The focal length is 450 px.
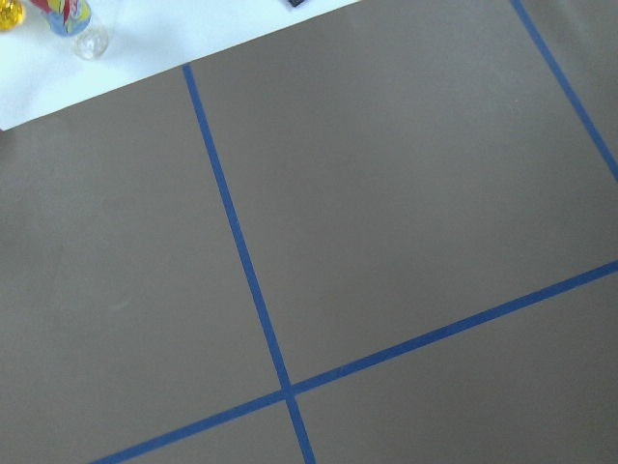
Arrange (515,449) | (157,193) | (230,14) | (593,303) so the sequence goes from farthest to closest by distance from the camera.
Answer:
(230,14), (157,193), (593,303), (515,449)

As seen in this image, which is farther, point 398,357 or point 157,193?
point 157,193

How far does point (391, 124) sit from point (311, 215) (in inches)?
5.46

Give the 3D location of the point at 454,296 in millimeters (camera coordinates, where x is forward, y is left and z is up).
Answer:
(452, -146, -63)

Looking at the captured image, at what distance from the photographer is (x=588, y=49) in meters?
0.510

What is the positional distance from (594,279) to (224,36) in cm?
51.8

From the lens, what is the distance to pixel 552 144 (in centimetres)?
48.5

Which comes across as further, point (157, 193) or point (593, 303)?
point (157, 193)

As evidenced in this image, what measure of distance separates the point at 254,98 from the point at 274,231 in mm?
165

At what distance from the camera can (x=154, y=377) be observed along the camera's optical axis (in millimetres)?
454

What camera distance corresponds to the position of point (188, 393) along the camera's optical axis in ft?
1.467

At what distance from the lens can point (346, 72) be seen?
0.526m

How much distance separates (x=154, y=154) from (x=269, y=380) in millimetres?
286

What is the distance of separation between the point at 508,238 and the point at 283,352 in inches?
10.18

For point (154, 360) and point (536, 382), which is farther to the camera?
point (154, 360)

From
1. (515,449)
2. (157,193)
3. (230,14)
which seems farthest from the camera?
(230,14)

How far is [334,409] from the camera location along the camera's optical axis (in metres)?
0.433

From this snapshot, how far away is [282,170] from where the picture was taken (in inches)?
19.75

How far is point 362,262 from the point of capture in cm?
46.8

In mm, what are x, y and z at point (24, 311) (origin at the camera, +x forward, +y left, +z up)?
(483, 307, -84)

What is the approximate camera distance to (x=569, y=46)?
513 millimetres

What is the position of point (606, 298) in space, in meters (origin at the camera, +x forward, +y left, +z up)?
(0.440, -0.293, -0.063)

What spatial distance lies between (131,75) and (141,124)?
0.097 m
